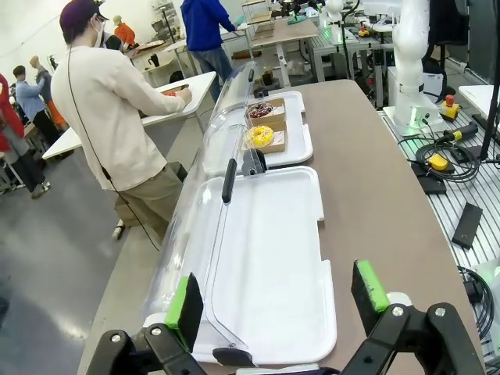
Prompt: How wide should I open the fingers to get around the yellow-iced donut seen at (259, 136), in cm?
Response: 6.4 cm

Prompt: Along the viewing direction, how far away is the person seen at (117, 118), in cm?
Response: 88.7 cm

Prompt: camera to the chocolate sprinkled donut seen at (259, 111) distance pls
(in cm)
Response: 94.0 cm

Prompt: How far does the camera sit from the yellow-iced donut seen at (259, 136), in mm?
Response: 826 mm

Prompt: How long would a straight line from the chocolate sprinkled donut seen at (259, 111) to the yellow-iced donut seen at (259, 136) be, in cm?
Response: 15.8 cm

